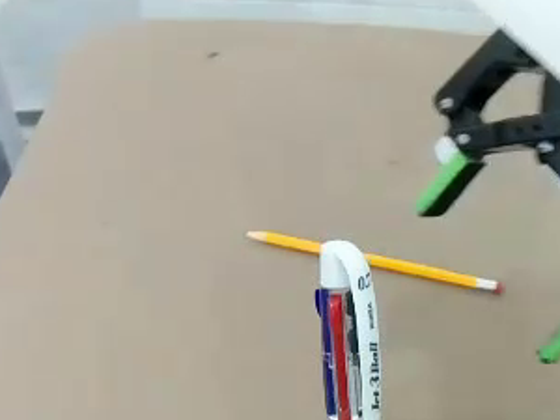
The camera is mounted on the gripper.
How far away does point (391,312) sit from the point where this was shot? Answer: 42.6 cm.
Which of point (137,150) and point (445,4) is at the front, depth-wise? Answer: Point (137,150).
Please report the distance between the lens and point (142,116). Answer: 57.4 cm.
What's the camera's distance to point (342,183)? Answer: 51.1 cm.
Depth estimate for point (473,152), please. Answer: 29.2 cm.
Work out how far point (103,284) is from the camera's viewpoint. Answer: 44.6 cm.
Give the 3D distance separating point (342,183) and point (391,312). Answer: 12.3 cm.
